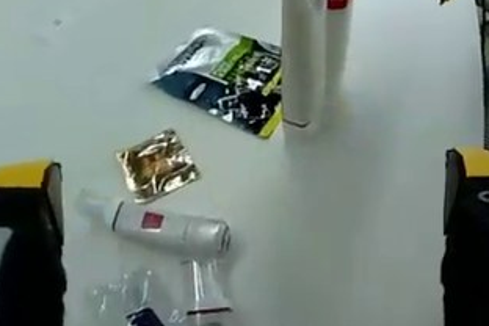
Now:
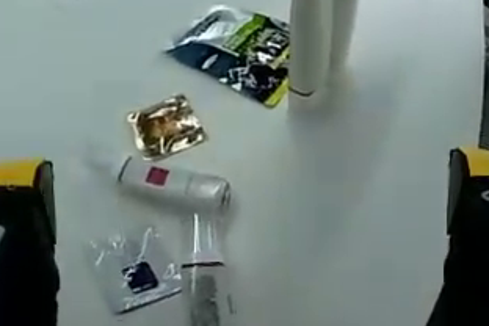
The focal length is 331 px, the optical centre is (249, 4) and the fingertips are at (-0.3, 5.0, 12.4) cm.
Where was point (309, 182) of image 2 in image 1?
[310, 217]
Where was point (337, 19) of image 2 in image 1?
[330, 46]
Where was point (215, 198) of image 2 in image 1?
[214, 241]
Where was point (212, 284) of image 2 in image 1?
out of view
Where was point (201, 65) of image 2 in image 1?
[189, 95]
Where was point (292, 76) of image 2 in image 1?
[286, 106]
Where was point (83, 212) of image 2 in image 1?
[82, 258]
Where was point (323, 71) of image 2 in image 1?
[319, 101]
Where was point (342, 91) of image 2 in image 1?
[338, 120]
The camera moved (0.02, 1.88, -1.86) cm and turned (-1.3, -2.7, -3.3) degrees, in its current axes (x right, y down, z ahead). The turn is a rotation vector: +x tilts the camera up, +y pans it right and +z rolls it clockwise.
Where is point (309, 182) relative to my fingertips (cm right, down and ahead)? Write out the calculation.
In image 1: (310, 217)
Lens distortion: too large to triangulate
Depth: about 23.6 cm
Right of the camera: about 4.8 cm
Down from the camera: about 14.3 cm
Offset = (right, down, depth) - fingertips = (4.8, 14.3, 23.6) - (-0.3, 5.0, 12.4) = (5.1, 9.3, 11.2) cm
Between the fingers? no
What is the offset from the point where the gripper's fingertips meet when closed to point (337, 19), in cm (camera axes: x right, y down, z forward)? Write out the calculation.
In image 1: (330, 46)
Lens distortion: small
Without the rotation = (330, 46) rotated by (1.3, 2.7, 3.3) degrees = (344, 44)
Disparity in y = 44 - 19 = 25 px
Pixels from centre = 44 - 4 = 40 px
Depth = (focal length * move down - pixels from centre * move ahead) / disparity = (331 * 1.88 - 40 * (-1.86)) / 25 = (622.28 - (-74.4)) / 25 = 696.68 / 25 = 27.9 cm
Right of the camera: about 7.6 cm
Down from the camera: about 1.3 cm
Offset = (right, down, depth) - fingertips = (7.6, 1.3, 27.9) - (-0.3, 5.0, 12.4) = (7.9, -3.7, 15.5) cm
Between the fingers? no
